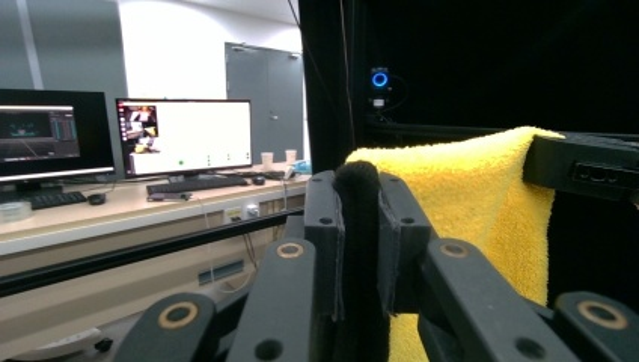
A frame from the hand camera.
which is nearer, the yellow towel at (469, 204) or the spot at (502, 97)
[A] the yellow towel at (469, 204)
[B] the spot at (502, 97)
A

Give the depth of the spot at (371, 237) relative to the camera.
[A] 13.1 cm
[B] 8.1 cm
B

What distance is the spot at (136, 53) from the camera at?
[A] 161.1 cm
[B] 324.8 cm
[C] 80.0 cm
B

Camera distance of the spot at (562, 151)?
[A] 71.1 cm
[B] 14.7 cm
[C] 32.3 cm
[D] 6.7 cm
B

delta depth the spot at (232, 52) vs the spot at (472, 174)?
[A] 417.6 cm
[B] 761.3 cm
A

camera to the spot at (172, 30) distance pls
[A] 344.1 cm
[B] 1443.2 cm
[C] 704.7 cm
A

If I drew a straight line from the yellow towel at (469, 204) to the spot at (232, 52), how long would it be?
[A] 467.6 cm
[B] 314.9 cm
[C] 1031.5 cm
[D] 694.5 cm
A

